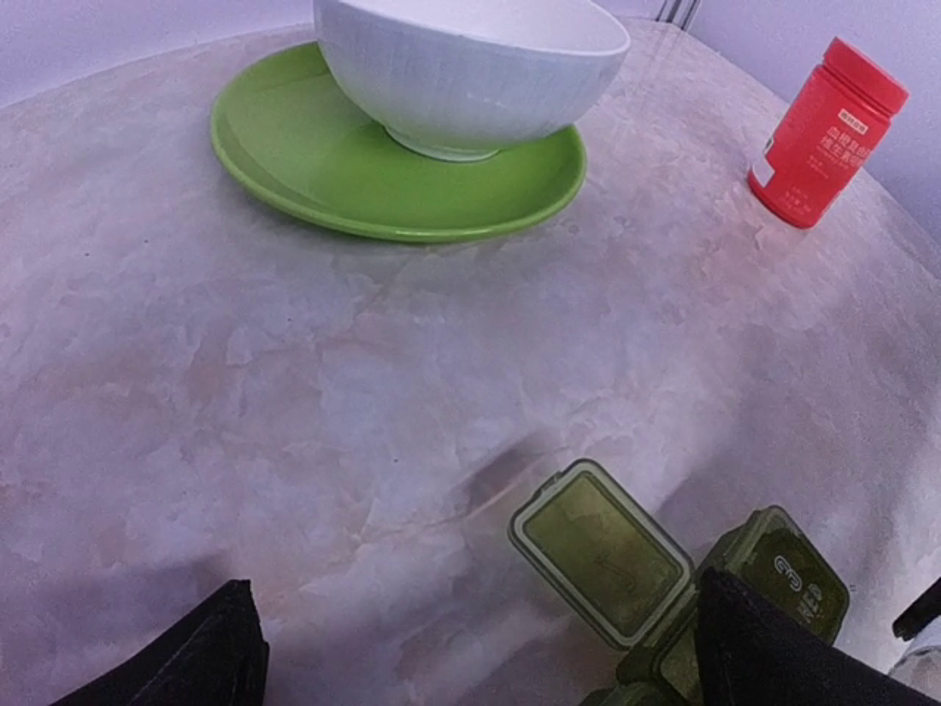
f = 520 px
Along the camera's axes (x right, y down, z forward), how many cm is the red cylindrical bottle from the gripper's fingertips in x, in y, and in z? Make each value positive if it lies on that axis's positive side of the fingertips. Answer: (18.8, -17.5, 10.2)
